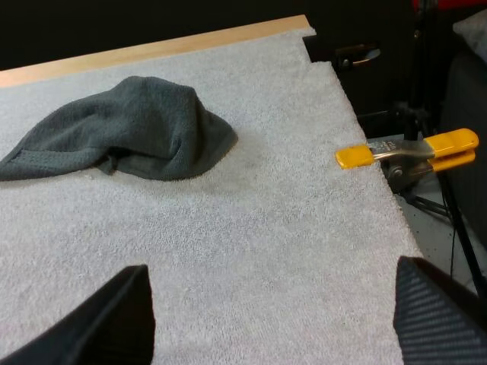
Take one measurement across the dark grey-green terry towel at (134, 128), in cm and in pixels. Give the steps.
Physical size ≈ 22.1 cm
Opposite edges: (33, 128), (231, 128)
Apparent size = 231 - 33 = 198 px
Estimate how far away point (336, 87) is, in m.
0.525
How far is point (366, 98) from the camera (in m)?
1.038
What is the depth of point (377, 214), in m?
0.405
